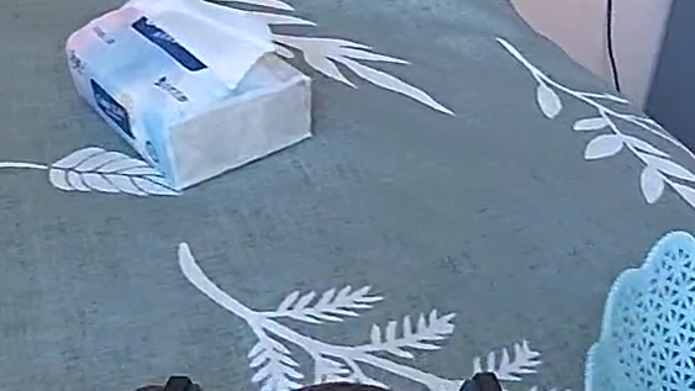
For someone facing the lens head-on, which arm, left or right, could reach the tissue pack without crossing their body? Right.
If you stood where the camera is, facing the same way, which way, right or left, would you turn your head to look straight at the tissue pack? Left.
